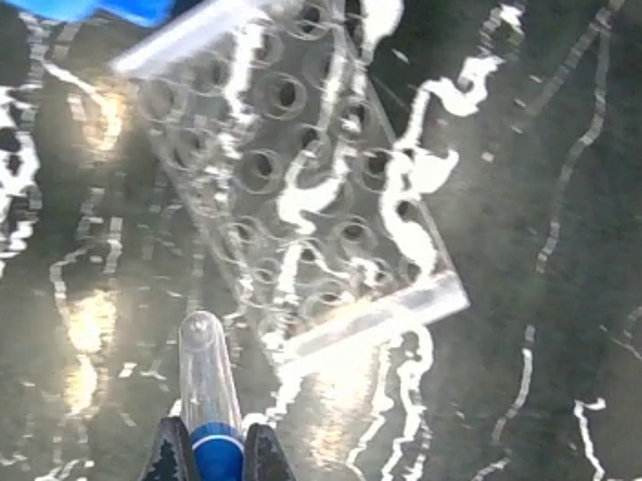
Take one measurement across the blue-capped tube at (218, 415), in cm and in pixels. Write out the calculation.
Actual size ≈ 1.2 cm
Edges: (185, 422), (239, 411)
Size in pixels = √((239 − 185)² + (422 − 411)²) = 55 px
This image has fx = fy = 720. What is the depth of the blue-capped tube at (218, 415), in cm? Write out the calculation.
Distance = focal length × actual size / size in pixels = 720 × 1.2 / 55 = 15.7 cm
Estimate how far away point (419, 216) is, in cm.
28.0
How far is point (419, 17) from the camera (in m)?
0.26
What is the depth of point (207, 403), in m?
0.16
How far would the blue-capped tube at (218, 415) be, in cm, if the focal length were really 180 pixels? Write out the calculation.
Distance = focal length × actual size / size in pixels = 180 × 1.2 / 55 = 3.9 cm
